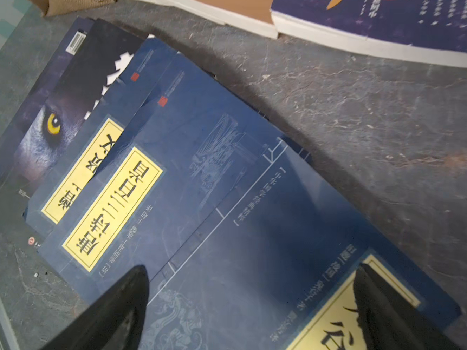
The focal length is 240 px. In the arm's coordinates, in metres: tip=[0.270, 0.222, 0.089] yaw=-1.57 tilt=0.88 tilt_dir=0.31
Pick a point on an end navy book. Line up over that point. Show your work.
End navy book: at (304, 229)
Going straight down, the gripper lands at: (285, 269)
Error right in the image ≈ 0.013 m
Error up in the image ≈ 0.023 m
Image right, in the arm's axes = (cos(yaw), sin(yaw)) = (cos(-1.57), sin(-1.57)) = (0.001, -1.000)
Image up, in the arm's axes = (-sin(yaw), cos(yaw)) = (1.000, 0.001)
Move = error right × image right + error up × image up = 0.013 × (0.001, -1.000) + 0.023 × (1.000, 0.001) = (0.023, -0.013) m
Goal = tip + move = (0.270, 0.222) + (0.023, -0.013) = (0.293, 0.209) m
Distance to move = √(0.023² + (-0.013)²) = 0.026 m
Lined up before the move (within 0.02 m)? 0.026 ≥ 0.02, so no
